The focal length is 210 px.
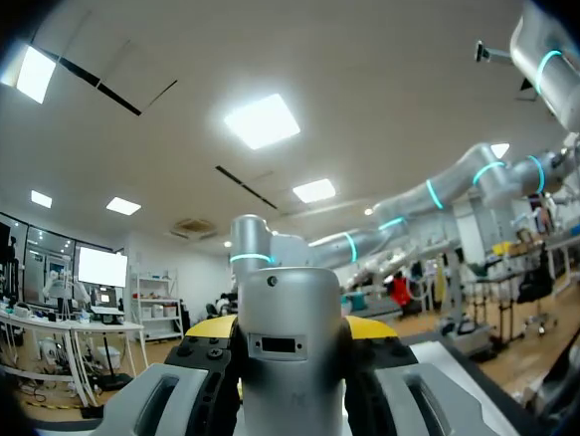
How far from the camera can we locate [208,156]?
7.890ft

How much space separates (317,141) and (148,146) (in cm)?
204.5

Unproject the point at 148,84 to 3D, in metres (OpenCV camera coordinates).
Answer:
(-1.236, -1.184, 1.250)

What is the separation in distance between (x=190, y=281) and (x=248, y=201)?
10.163 feet

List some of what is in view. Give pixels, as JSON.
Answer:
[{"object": "probe", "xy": [292, 358]}]

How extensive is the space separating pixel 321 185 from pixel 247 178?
1216 mm

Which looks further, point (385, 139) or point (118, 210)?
point (118, 210)

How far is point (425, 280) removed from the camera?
13.386ft

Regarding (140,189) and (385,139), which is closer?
(385,139)

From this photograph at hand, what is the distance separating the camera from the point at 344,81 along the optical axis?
1613mm

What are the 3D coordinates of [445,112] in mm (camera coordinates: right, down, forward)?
(1897, -1333, 1840)

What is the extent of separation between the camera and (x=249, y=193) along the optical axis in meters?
3.42

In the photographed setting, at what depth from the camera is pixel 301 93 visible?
1.74 meters

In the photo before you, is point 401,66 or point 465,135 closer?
point 401,66

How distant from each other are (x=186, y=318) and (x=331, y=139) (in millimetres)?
5060

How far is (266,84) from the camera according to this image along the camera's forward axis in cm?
159.9

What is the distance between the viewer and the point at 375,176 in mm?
3300

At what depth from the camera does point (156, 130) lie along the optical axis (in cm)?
179.7
